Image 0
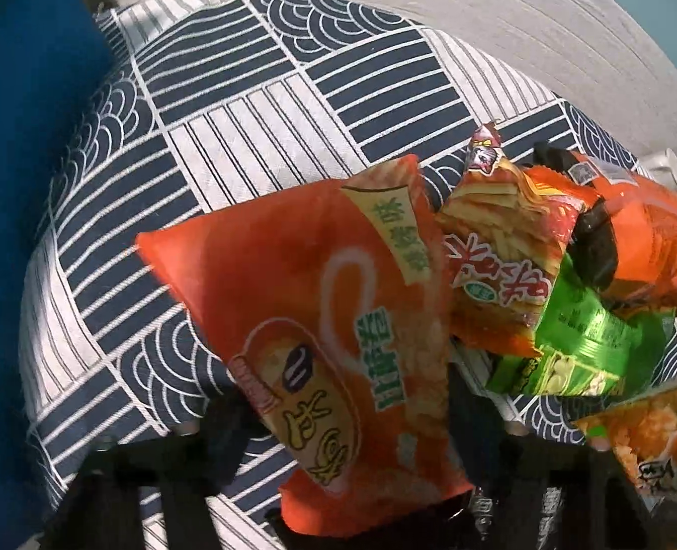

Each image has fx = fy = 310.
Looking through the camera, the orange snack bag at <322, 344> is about 9 cm away.
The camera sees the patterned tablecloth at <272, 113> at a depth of 13 cm.
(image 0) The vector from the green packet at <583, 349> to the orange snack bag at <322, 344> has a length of 12 cm.
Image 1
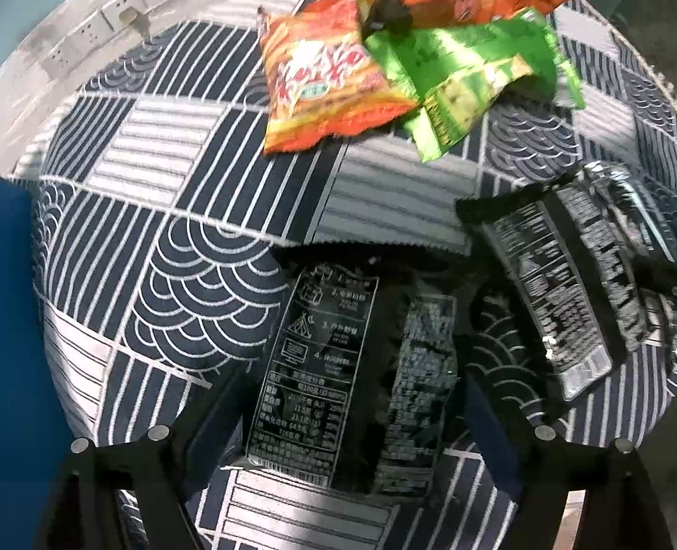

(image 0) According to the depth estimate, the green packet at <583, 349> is 11 cm from the camera.
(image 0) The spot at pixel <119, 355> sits 10 cm from the camera.
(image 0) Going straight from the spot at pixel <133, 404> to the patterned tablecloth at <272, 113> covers 14 cm.
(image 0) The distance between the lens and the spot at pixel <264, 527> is 11 cm.
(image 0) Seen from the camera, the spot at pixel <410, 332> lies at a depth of 9 cm.
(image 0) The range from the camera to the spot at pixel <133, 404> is 10 cm.
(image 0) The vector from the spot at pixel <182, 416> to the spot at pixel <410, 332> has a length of 10 cm.
